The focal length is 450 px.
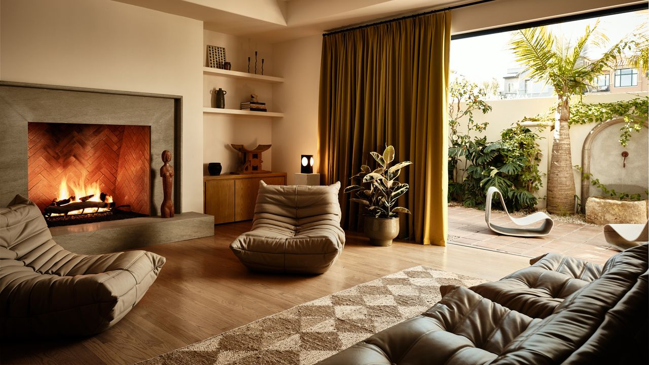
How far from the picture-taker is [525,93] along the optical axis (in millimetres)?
8383

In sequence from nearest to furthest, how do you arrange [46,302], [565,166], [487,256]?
[46,302]
[487,256]
[565,166]

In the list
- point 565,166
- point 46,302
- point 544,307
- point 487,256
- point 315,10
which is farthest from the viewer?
point 565,166

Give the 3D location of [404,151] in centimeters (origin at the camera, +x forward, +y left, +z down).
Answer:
(513, -91, -35)

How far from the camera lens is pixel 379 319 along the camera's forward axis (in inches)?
110

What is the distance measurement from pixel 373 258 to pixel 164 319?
6.89 ft

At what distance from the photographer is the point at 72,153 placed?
16.3 feet

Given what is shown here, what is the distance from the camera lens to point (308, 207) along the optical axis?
4309 mm

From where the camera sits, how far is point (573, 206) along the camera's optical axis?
687cm

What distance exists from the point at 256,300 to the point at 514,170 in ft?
17.9

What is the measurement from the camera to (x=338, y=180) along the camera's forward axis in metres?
5.79

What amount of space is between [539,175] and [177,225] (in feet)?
18.1

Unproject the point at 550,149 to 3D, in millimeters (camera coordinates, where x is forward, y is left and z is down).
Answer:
(7125, -3556, -523)

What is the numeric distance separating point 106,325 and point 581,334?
92.6 inches

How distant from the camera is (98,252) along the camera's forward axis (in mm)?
4320

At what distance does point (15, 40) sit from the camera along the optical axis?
4.06 metres

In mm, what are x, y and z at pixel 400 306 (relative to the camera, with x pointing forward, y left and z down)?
(3023, -506, 828)

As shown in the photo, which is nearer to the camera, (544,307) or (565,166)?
(544,307)

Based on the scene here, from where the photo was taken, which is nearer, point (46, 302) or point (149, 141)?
point (46, 302)

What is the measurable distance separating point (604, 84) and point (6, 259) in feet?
26.7

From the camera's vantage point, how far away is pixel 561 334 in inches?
46.8

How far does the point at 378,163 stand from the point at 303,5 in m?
2.11

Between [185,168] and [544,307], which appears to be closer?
[544,307]
